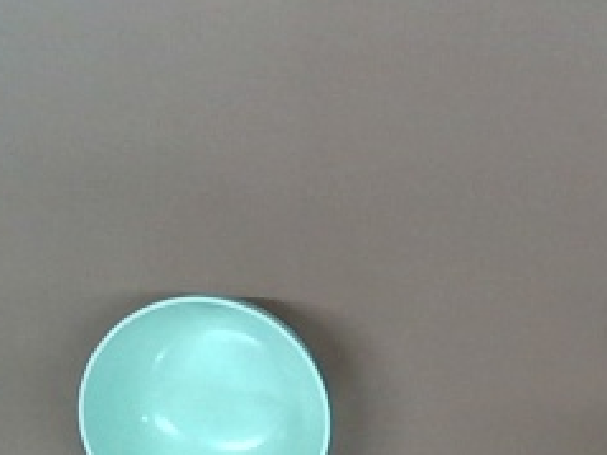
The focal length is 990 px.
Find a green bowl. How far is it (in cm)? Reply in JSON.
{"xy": [201, 395], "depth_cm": 56.9}
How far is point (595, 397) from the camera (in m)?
0.57
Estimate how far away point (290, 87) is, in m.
0.54
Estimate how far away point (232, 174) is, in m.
0.55
